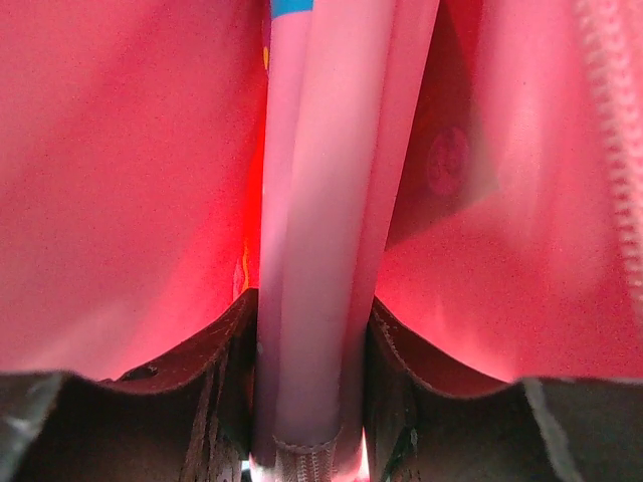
How far left or right should I steer the arm to line up with the pink pencil case near (322, 201)?
Right by 4 millimetres.
